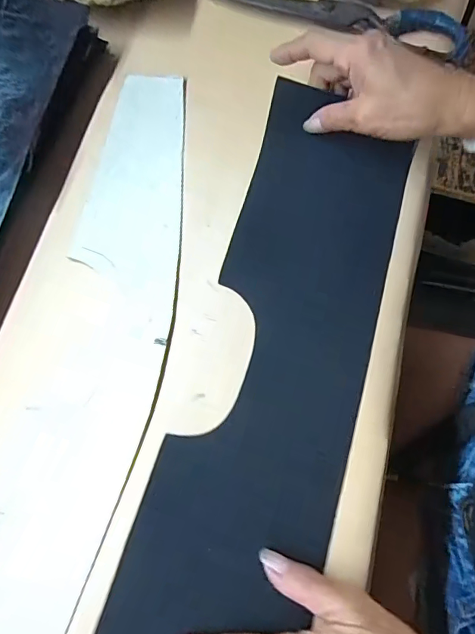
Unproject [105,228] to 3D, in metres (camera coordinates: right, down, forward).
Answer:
(-0.096, -0.068, 0.353)

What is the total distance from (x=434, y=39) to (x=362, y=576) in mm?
400

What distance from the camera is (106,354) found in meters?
0.33

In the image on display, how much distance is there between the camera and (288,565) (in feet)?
0.87

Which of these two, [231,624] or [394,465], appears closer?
[231,624]

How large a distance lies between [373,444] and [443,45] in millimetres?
325

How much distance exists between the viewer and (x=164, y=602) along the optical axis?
27.7 centimetres

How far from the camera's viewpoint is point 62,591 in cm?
29.3

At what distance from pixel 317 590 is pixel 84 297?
0.791ft

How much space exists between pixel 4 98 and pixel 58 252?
0.12 m

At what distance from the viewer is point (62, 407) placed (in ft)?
1.07

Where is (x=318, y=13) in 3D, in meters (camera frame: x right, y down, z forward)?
(0.070, -0.258, 0.368)

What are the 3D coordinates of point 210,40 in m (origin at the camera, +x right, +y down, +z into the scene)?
(-0.022, -0.243, 0.394)

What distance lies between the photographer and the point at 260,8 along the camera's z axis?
38.7cm

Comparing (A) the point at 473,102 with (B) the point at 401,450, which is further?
(B) the point at 401,450

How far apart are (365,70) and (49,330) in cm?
27.8

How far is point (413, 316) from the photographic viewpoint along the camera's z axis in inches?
31.28

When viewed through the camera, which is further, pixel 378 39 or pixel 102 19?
pixel 102 19

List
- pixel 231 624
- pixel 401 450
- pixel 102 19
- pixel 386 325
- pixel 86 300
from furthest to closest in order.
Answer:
pixel 401 450, pixel 102 19, pixel 86 300, pixel 386 325, pixel 231 624

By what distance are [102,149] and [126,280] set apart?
0.386 ft

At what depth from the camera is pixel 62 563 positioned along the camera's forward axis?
29.8 centimetres

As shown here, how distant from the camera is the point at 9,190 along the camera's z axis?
1.098 feet

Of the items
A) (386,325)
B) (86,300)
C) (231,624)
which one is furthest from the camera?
(86,300)
